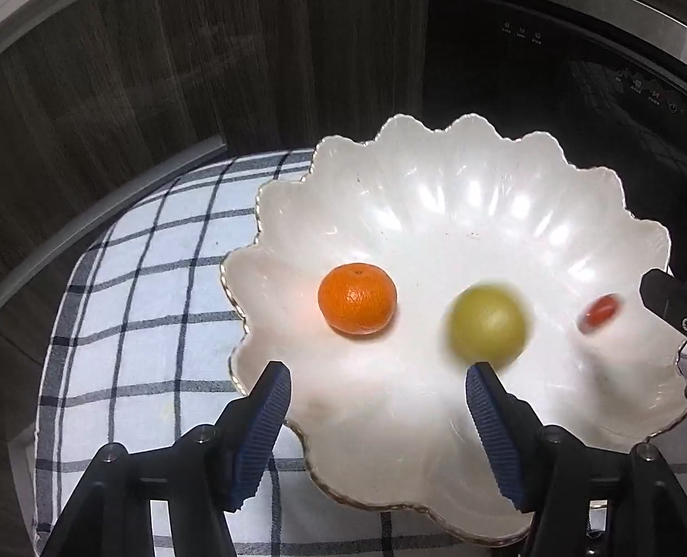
Is it the case that the spot at (129, 354) lies farther from the camera than the spot at (170, 210)? Write 1 for yes and 0 for no. -> 0
Is it the case that the spot at (358, 227) lies farther from the camera than the spot at (200, 383)? Write 1 for yes and 0 for no. -> 1
Distance of the spot at (534, 335) from the lens? -> 19.8 centimeters
Is the spot at (145, 369) in excess of 15 centimeters from the lens? Write 1 for yes and 0 for no. -> 1
What's the z-distance of the spot at (371, 313) from the camera? -> 19.0 centimeters
